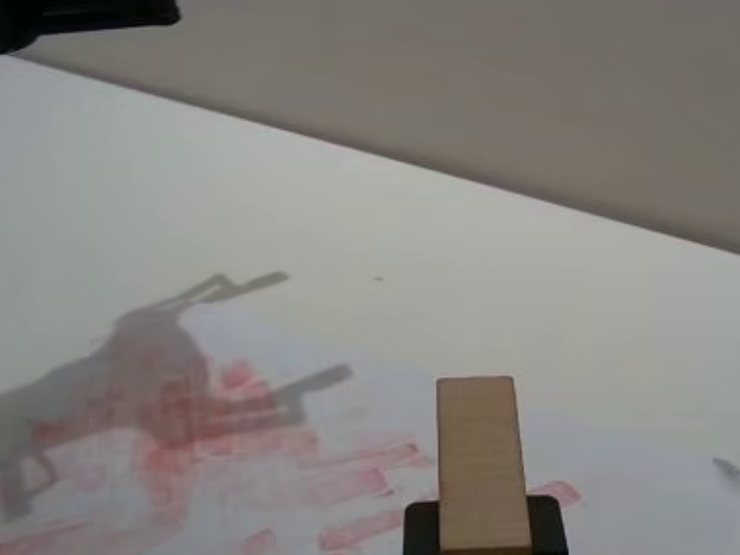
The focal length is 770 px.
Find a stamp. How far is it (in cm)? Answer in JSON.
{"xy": [483, 483], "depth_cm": 16.3}
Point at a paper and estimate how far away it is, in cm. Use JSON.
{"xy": [133, 538], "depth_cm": 29.2}
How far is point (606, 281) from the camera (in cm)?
39.7
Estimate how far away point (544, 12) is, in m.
0.40
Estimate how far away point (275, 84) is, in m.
0.53
